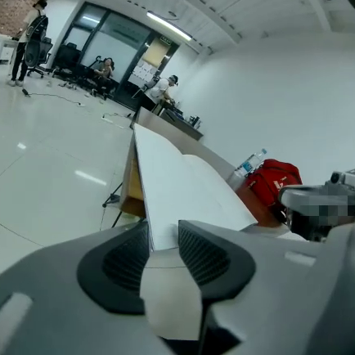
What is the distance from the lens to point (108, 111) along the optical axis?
2.12m

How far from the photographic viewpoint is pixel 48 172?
2.127ft

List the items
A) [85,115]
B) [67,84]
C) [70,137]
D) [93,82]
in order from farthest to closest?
[93,82] > [67,84] > [85,115] > [70,137]

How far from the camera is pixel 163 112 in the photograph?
2.11 meters

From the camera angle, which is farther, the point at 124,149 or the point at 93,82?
the point at 93,82

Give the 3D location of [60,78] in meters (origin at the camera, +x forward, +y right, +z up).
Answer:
(1.750, -3.027, 2.576)

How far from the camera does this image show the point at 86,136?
3.944ft

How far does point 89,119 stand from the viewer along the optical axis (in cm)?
148.2

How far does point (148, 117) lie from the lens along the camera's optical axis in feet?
1.50

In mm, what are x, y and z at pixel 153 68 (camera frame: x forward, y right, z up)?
(2750, -605, 3139)

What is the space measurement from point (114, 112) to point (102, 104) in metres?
0.42

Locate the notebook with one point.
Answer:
(181, 181)

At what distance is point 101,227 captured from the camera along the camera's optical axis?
2.361 feet

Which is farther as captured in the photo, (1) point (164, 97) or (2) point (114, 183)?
(1) point (164, 97)

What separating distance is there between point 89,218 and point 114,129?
5.098 ft

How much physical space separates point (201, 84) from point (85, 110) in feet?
7.73

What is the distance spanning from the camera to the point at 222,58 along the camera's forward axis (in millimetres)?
1840

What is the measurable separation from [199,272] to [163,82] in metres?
2.96
